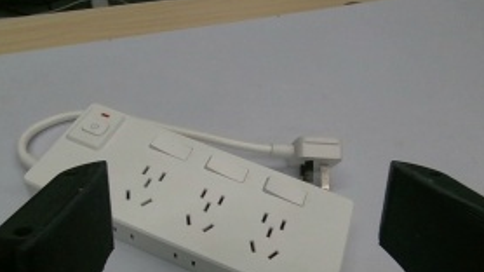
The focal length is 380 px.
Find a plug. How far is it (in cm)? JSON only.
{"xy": [315, 157], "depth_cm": 28.0}
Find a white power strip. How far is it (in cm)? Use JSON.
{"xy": [221, 215], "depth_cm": 24.8}
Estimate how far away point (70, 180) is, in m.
0.091
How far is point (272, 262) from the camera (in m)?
0.232
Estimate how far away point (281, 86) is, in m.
0.369
